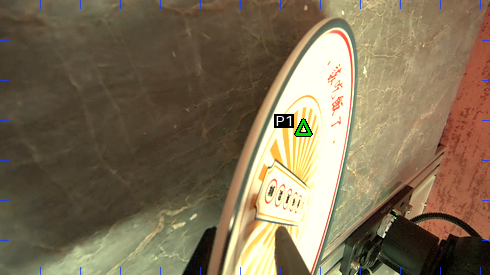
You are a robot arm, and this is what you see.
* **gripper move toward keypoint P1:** right 1.4 in, up 0.6 in and forward 2.4 in
